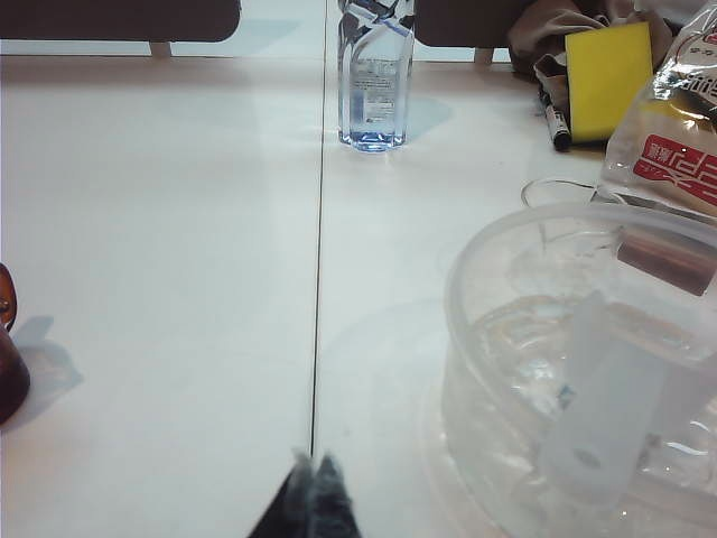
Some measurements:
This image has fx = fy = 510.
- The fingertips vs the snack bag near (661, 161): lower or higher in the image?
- lower
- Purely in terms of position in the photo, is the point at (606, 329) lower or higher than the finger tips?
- higher
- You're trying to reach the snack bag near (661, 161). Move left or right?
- right
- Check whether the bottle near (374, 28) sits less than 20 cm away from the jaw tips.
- no
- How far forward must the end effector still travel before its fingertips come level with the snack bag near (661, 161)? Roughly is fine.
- 11 in
